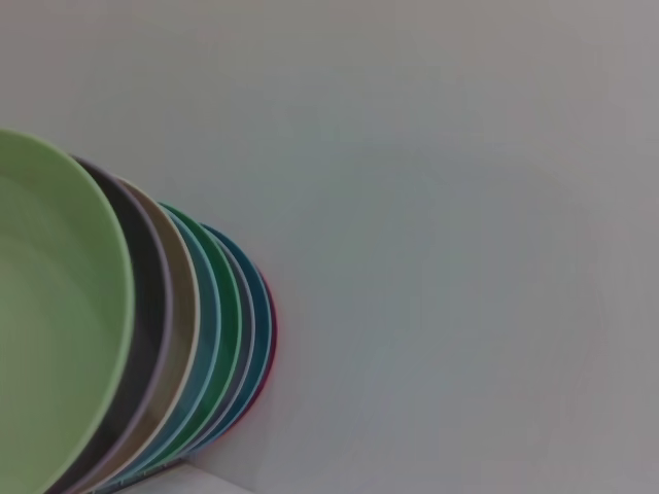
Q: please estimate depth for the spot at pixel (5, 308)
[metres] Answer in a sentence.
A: That's 0.344 metres.
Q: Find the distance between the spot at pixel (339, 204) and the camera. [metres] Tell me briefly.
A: Depth: 0.547 metres.
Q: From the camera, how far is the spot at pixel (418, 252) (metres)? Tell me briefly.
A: Estimated at 0.525 metres.
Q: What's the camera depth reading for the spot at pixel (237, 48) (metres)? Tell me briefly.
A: Depth: 0.597 metres.
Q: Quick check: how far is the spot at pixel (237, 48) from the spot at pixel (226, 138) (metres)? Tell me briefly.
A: Estimated: 0.089 metres.
